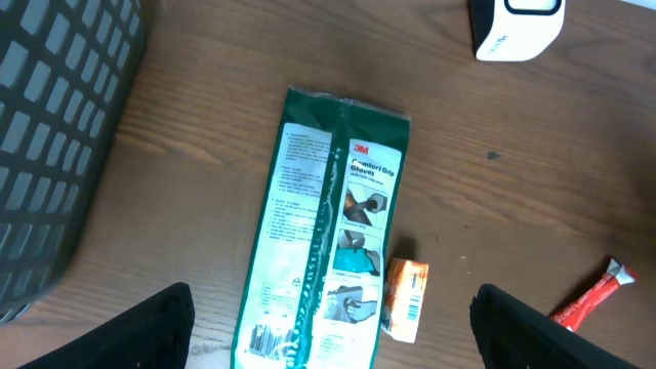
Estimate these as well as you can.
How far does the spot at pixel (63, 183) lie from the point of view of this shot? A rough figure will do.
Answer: 27cm
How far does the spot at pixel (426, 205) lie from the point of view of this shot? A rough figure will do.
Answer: 39cm
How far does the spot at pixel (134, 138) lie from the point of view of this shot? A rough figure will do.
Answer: 36cm
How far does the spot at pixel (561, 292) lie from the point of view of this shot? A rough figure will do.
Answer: 39cm
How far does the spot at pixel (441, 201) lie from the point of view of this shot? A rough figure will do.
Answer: 39cm
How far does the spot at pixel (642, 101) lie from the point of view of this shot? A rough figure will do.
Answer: 45cm
